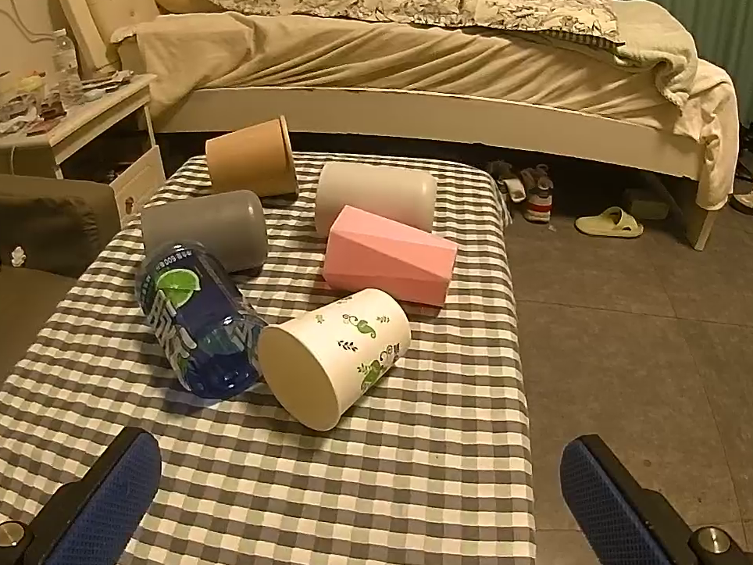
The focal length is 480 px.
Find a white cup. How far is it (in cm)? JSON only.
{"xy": [326, 356], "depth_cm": 26.3}
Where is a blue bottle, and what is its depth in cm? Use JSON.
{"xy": [205, 324], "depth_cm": 28.1}
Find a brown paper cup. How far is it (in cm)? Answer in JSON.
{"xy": [248, 159], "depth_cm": 46.8}
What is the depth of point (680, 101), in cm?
105.8
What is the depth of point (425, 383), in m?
0.329
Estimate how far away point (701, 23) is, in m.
2.032
